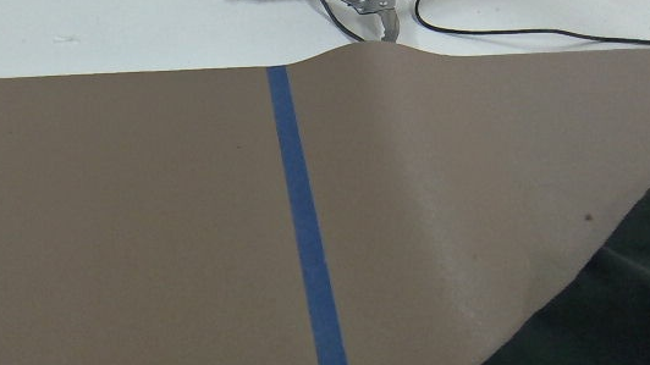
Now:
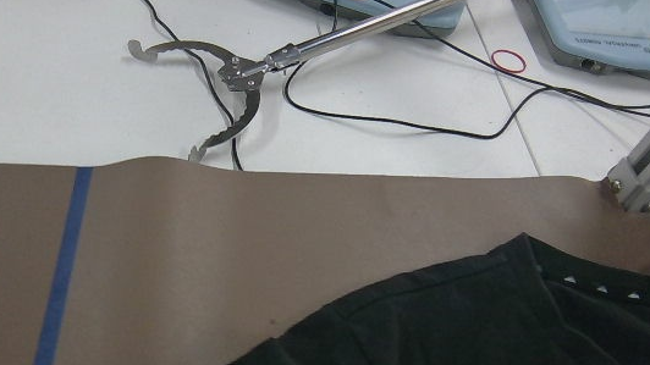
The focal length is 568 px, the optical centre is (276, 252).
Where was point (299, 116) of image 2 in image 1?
[438, 37]
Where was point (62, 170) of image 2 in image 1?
[249, 71]
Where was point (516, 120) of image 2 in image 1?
out of view
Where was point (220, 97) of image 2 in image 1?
[346, 25]
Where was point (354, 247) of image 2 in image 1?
[642, 124]
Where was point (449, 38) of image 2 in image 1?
out of view
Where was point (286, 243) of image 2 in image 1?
[557, 126]
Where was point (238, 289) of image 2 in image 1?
[524, 182]
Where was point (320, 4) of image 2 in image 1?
out of view
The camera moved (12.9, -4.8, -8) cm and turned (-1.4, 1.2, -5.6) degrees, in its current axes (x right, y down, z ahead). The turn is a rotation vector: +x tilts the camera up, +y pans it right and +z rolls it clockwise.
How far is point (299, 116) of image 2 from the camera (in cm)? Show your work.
In image 1: (438, 37)
Lens distortion: small
Corrected for the turn = (438, 37) rotated by (1.4, -1.2, 5.6) degrees = (448, 39)
Parallax in x = 448 − 299 = 149 px
Pixels from centre = 448 − 276 = 172 px
Depth = (focal length × move right − pixels from centre × move ahead) ÷ parallax = (568 × 12.9 − 172 × (-8)) ÷ 149 = (7327.2 − (-1376)) ÷ 149 = 8703.2 ÷ 149 = 58.4 cm
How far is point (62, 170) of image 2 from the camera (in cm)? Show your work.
In image 1: (249, 71)
Lens distortion: small
Corrected for the turn = (249, 71) rotated by (1.4, -1.2, 5.6) degrees = (255, 53)
Parallax in x = 255 − 62 = 193 px
Pixels from centre = 255 − 276 = -21 px
Depth = (focal length × move right − pixels from centre × move ahead) ÷ parallax = (568 × 12.9 − (-21) × (-8)) ÷ 193 = (7327.2 − 168) ÷ 193 = 7159.2 ÷ 193 = 37.1 cm
